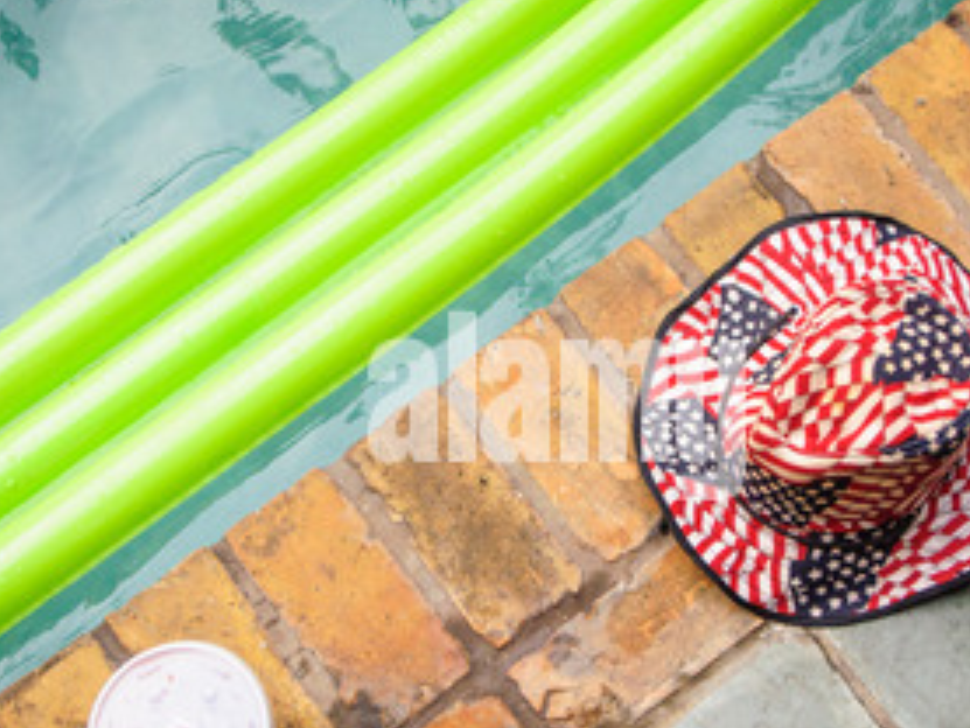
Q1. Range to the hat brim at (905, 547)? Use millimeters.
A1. Roughly 953 millimeters.

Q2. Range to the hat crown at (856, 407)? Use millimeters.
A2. Roughly 788 millimeters.

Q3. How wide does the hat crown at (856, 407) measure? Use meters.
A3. Around 0.185 meters across.

